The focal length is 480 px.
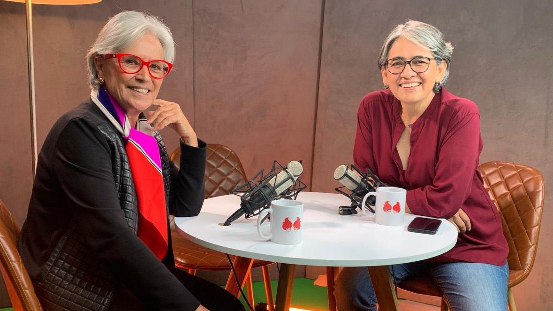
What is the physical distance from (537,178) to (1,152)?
2.84 m

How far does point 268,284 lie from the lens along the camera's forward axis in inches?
102

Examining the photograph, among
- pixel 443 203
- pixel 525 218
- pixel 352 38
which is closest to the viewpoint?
pixel 443 203

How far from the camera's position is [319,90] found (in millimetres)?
3430

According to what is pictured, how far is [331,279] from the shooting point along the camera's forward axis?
2.42m

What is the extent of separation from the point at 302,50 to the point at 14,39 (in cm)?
180

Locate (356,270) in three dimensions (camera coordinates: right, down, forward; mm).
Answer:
(341, 492, 2037)

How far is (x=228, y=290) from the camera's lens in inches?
78.0

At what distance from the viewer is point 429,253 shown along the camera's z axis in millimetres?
1350

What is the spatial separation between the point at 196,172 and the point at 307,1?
1.95 meters

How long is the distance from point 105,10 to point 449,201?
2204 mm

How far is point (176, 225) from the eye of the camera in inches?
63.2

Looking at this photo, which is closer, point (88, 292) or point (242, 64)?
point (88, 292)

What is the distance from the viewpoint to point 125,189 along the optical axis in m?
1.37

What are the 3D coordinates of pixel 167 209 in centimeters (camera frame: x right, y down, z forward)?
(-37, 18, 162)

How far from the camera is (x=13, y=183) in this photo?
9.14 feet

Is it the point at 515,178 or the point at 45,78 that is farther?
the point at 45,78

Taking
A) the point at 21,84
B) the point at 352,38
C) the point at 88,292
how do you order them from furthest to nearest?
the point at 352,38 > the point at 21,84 > the point at 88,292

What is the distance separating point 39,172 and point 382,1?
251 centimetres

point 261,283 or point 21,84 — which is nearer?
point 21,84

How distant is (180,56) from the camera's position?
305 centimetres

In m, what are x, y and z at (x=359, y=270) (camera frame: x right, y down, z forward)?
(0.35, 0.49, 2.03)

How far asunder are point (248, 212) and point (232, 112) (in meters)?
1.72
